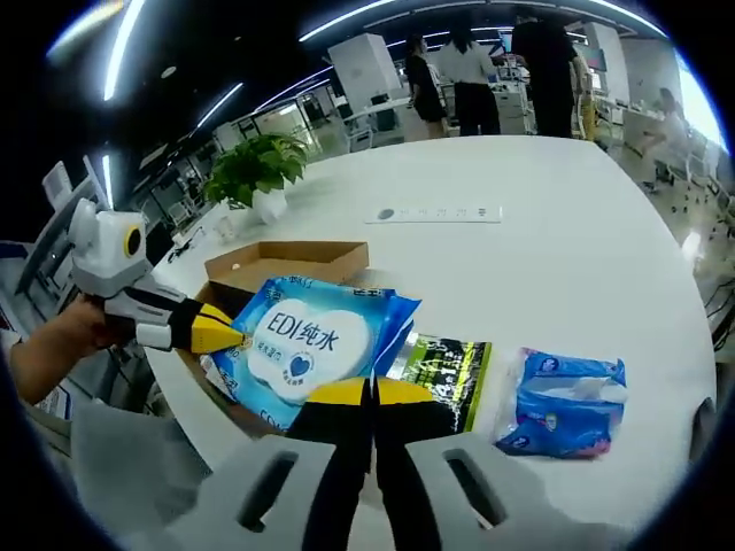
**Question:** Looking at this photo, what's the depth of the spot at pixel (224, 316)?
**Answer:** approximately 19.5 centimetres

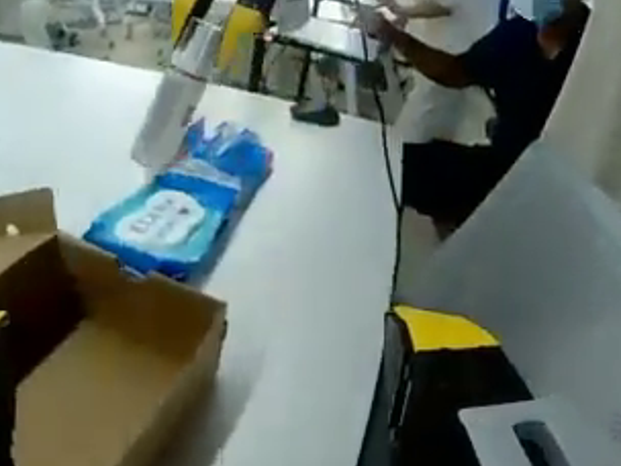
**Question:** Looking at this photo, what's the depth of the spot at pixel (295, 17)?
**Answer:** approximately 103.1 centimetres

